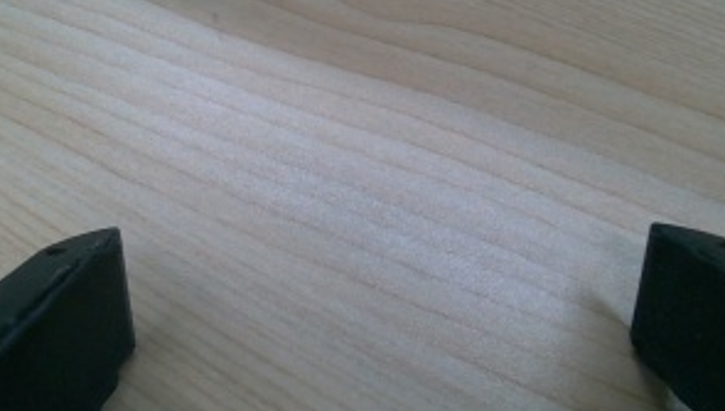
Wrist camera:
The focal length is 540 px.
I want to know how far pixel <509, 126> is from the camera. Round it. 12 cm.
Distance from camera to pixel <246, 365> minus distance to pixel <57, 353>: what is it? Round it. 3 cm.
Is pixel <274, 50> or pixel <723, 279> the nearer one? Pixel <723, 279>.
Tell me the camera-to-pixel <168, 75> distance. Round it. 13 cm.
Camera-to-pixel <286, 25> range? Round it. 13 cm.
